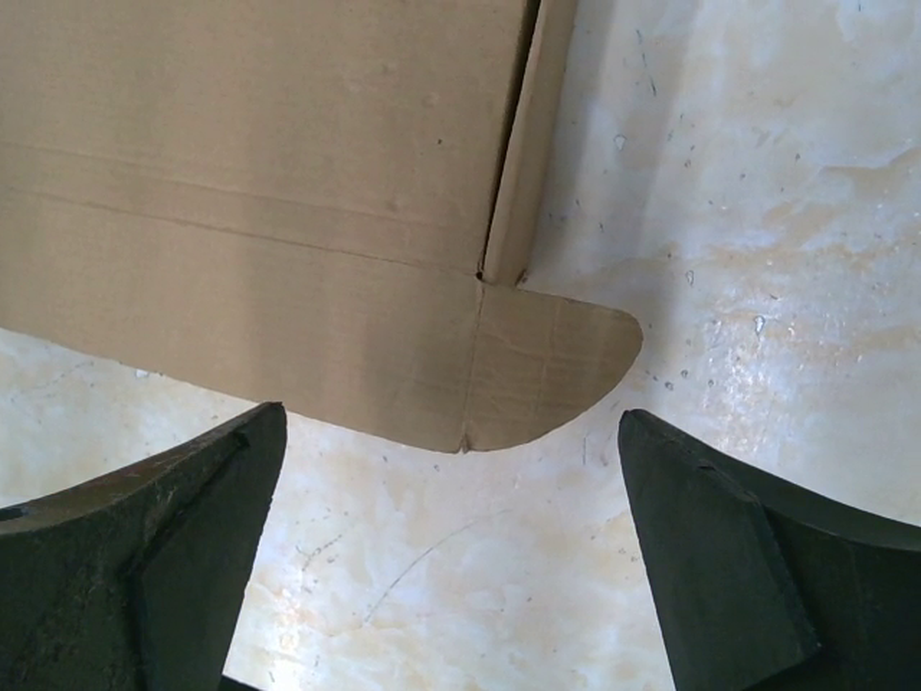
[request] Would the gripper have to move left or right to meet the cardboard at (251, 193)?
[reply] To center on the cardboard at (251, 193), the arm must translate left.
